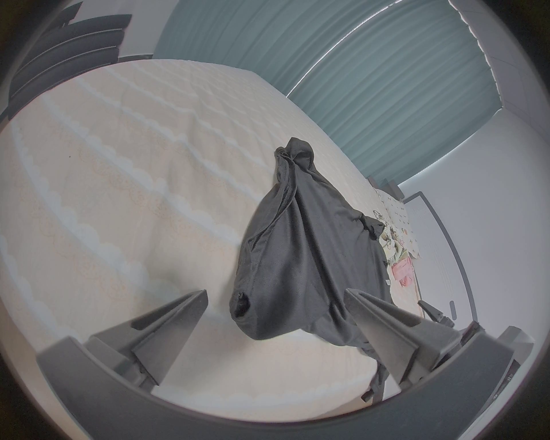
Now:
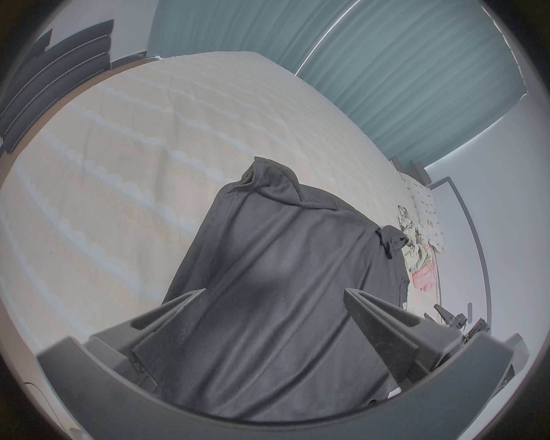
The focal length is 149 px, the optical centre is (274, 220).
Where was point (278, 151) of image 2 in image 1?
[276, 143]
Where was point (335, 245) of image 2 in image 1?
[322, 214]
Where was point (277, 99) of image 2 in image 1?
[273, 110]
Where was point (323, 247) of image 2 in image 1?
[313, 212]
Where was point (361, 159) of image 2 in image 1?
[340, 168]
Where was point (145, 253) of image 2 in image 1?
[174, 174]
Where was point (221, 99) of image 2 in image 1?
[232, 100]
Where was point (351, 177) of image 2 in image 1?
[332, 177]
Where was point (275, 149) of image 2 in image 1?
[274, 141]
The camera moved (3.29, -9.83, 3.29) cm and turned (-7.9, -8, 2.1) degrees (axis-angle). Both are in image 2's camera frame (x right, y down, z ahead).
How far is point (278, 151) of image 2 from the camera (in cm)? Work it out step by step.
In image 1: (276, 143)
Lens distortion: too large to triangulate
Estimated depth ≈ 26.7 cm
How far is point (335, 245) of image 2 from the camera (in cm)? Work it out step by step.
In image 1: (322, 214)
Lens distortion: small
Corrected for the turn = (322, 214) rotated by (7.9, 8, -2.1) degrees = (347, 190)
Shift in y = 190 - 245 = -55 px
Pixels from centre = 190 - 220 = -30 px
Depth = (focal length * move down - pixels from centre * move ahead) / shift = (149 * (-9.83) - (-30) * 3.29) / (-55) = (-1464.67 - (-98.7)) / (-55) = -1365.97 / (-55) = 24.8 cm
